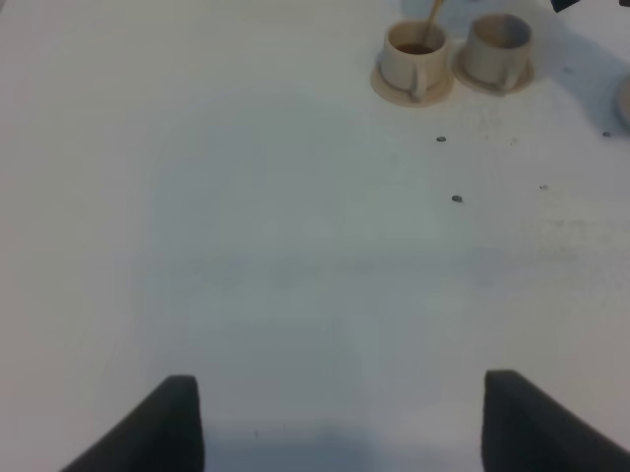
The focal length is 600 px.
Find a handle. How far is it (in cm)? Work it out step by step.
Pixel: (418, 84)
Edges: (416, 101), (423, 63)
Apparent size = √((423 - 416)² + (101 - 63)²) = 39 px
Real size ≈ 2.6 cm
Depth = focal length · real size / apparent size = 600 · 2.6 / 39 = 40.0 cm
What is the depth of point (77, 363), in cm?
30.6
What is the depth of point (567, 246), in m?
0.36
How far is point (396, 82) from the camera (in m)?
0.43
